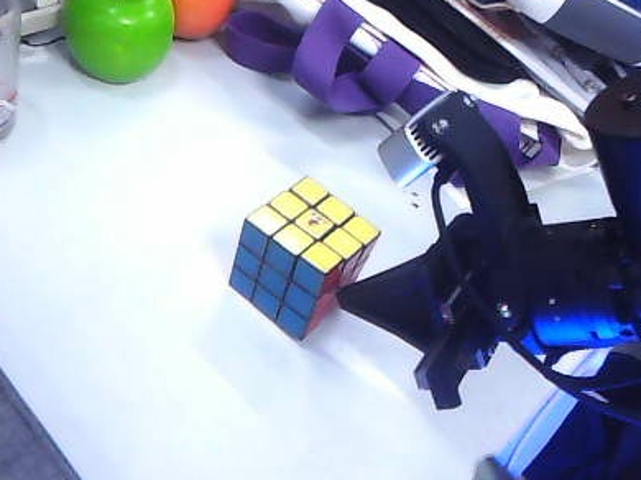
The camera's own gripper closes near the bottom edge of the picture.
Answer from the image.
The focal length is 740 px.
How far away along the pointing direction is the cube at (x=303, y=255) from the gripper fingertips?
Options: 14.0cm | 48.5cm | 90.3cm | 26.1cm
26.1cm

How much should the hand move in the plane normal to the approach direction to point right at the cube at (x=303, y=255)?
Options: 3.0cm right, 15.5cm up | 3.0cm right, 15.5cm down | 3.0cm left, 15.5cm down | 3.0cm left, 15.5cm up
3.0cm right, 15.5cm down

